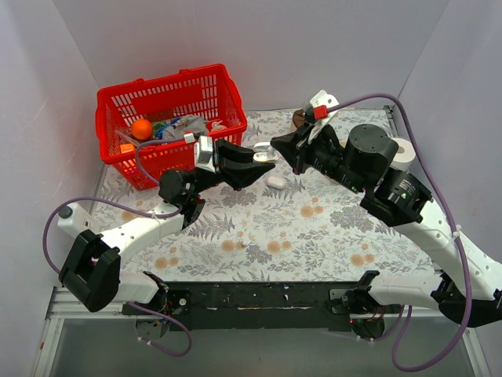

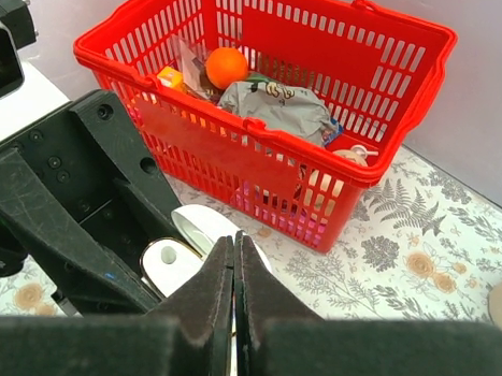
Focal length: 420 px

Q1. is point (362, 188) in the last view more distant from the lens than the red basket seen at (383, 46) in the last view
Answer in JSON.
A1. {"result": false}

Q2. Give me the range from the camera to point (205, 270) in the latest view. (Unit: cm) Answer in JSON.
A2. {"result_cm": 10.7}

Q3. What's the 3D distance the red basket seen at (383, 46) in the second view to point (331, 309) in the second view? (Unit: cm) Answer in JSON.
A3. {"result_cm": 40.2}

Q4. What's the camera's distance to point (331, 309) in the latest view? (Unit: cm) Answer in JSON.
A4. {"result_cm": 59.2}

